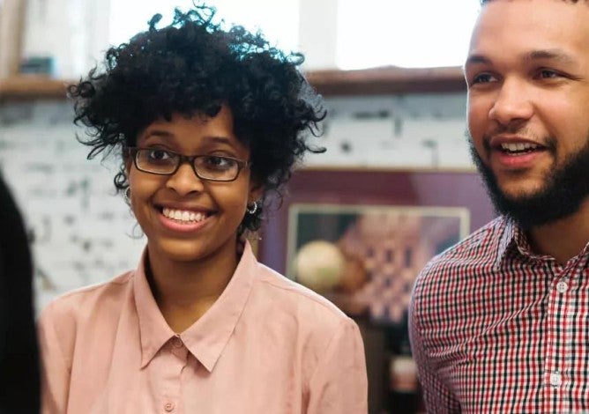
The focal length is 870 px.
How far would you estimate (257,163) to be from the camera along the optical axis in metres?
1.55

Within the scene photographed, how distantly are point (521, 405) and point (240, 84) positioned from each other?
2.38 feet

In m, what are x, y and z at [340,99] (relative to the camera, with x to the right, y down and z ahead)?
(0.14, -0.31, 2.53)

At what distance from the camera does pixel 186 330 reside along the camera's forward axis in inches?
57.4

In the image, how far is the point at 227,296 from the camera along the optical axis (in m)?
1.49

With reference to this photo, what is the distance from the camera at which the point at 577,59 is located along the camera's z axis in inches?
56.9

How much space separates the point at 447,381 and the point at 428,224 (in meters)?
0.76

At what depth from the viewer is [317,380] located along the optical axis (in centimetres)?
144

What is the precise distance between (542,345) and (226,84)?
701 mm

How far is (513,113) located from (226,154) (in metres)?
0.48

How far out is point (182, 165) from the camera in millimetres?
1421

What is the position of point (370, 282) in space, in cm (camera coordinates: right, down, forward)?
(21, 21, 239)

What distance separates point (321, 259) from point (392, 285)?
0.72 ft

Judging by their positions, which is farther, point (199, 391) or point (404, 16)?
point (404, 16)

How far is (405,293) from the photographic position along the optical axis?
2367mm

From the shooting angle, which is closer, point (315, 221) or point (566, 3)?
point (566, 3)

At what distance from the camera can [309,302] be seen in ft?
4.93

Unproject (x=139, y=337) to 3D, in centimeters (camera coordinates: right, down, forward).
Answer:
(-27, 22, 148)

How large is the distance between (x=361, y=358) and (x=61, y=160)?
1.64m

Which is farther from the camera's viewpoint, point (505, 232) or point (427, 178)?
point (427, 178)

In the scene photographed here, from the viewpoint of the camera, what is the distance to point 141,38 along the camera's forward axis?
1.56 meters
